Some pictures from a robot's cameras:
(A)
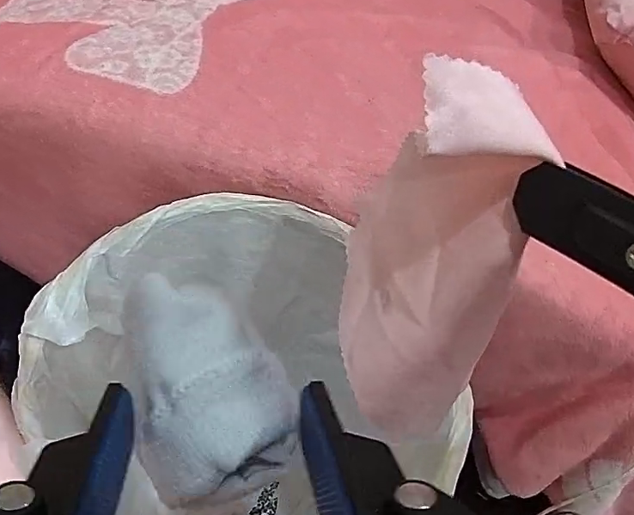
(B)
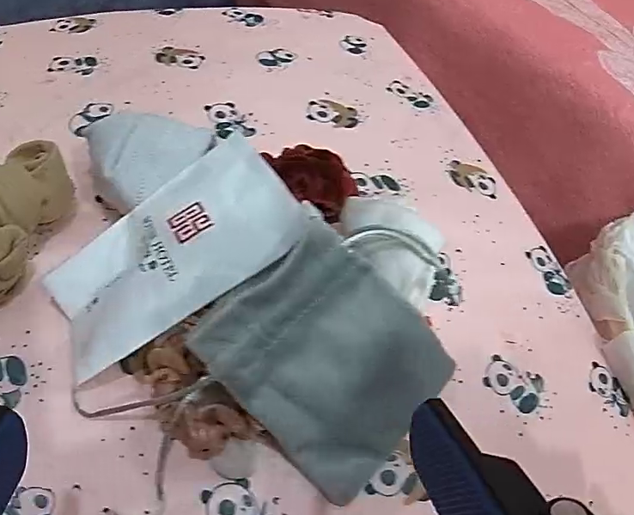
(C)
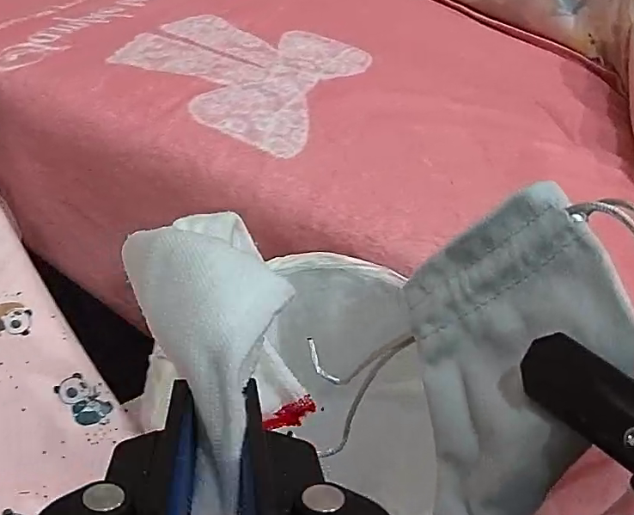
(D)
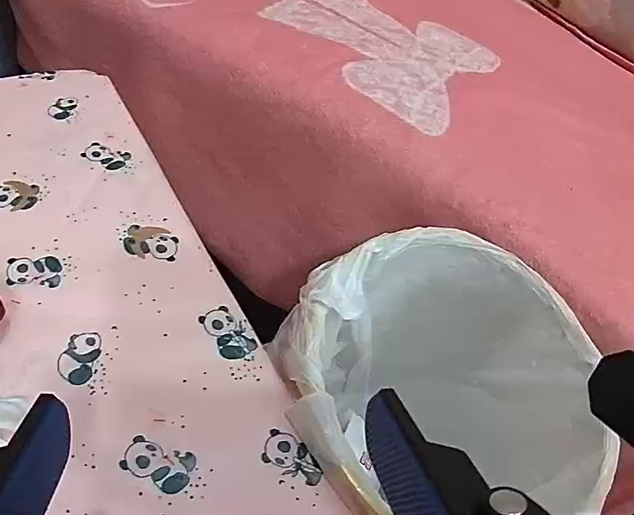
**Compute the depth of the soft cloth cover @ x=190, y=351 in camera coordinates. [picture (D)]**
27.9 cm, roughly.

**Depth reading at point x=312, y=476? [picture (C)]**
It's roughly 8.7 cm from the lens.

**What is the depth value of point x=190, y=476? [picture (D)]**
23.5 cm or so.

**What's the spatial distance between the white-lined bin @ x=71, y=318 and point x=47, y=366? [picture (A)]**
Roughly 2.9 cm.

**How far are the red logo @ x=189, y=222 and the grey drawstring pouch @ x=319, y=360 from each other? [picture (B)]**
~7.3 cm

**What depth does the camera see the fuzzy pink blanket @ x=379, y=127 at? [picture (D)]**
Estimated at 41.3 cm.

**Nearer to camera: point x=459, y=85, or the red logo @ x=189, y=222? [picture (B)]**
The red logo @ x=189, y=222 is closer to the camera.

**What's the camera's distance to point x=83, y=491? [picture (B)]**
Point x=83, y=491 sits about 17.2 cm away.

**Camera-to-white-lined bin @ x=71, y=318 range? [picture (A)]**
It's 25.5 cm away.

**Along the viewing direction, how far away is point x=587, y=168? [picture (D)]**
The depth is 49.5 cm.

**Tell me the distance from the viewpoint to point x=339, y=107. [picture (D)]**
I'd say 41.6 cm.

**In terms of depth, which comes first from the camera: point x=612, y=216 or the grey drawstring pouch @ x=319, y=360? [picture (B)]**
The grey drawstring pouch @ x=319, y=360 is nearer.

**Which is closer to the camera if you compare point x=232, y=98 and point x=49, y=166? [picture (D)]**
I'd say point x=49, y=166.

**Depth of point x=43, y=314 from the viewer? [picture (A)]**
That's 24.7 cm.

